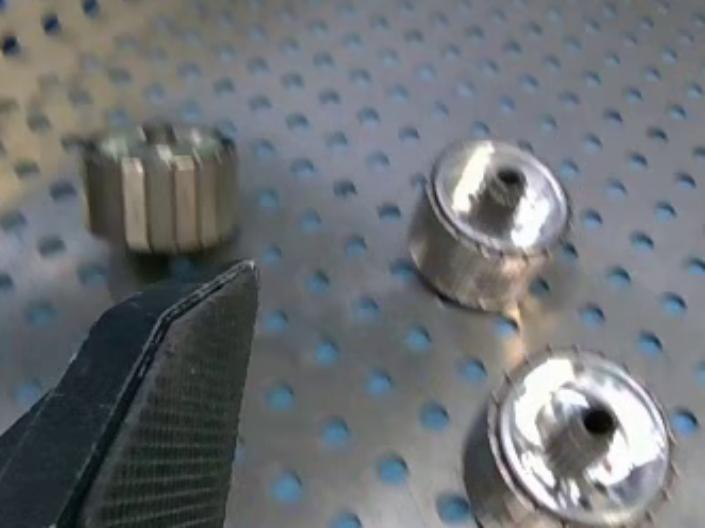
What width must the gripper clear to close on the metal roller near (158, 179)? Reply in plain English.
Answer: roughly 3.4 cm
